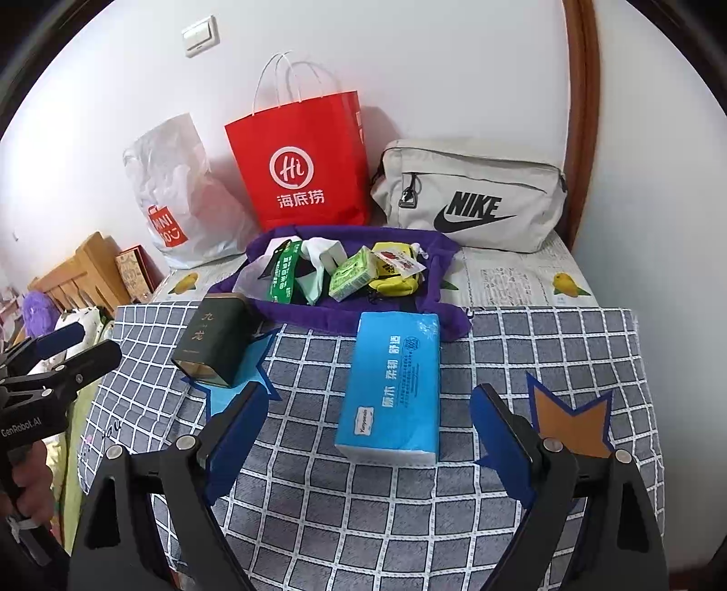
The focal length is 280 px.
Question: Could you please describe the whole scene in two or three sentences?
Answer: A table covered with a checked cloth stands against a white wall, with a blue package and a dark book-like box on it. Behind them are a purple container full of small packets, a red paper bag, a white plastic bag and a pale Nike bag. Dark gripper fingers with blue pads reach in from the bottom of the view.

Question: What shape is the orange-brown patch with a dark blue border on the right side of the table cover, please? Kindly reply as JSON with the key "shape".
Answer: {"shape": "star"}

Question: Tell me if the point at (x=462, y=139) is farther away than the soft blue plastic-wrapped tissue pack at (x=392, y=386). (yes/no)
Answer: yes

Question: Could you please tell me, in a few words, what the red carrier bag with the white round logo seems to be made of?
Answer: Paper, it seems

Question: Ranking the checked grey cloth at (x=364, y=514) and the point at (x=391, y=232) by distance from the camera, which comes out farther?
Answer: the point at (x=391, y=232)

